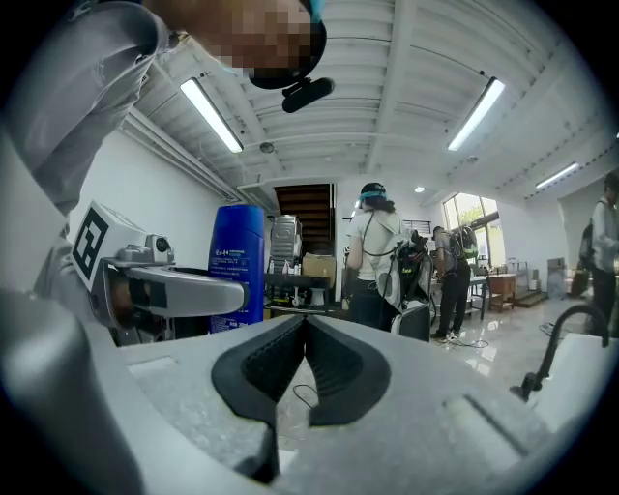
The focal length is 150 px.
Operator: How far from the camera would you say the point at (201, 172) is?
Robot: 2.11 meters
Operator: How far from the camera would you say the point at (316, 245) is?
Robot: 4.14 meters
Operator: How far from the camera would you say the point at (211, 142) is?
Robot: 1.85 meters
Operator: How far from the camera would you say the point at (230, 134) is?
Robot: 1.43 meters
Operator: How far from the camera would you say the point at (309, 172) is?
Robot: 2.56 meters
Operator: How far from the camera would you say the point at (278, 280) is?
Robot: 1.92 meters
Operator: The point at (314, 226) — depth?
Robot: 3.85 meters
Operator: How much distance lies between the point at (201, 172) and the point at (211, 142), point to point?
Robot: 0.56 meters
